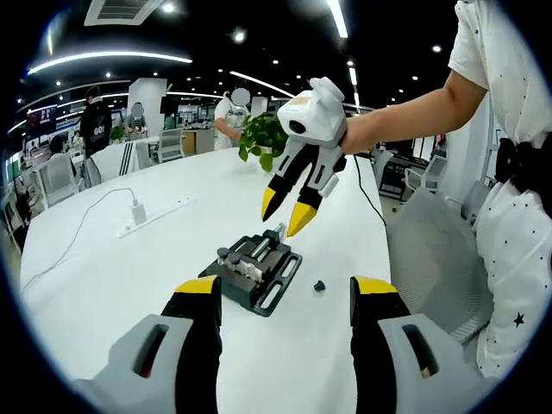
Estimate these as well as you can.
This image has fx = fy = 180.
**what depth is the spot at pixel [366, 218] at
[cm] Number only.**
52.7

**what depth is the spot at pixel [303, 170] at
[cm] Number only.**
26.7

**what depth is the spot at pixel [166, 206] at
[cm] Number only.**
48.2

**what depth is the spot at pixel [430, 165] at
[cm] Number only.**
171.5

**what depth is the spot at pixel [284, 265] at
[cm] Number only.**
31.9

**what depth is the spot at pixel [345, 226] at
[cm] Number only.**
48.0

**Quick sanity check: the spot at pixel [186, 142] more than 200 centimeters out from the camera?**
yes

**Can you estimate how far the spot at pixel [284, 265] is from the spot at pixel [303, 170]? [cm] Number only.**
17.4

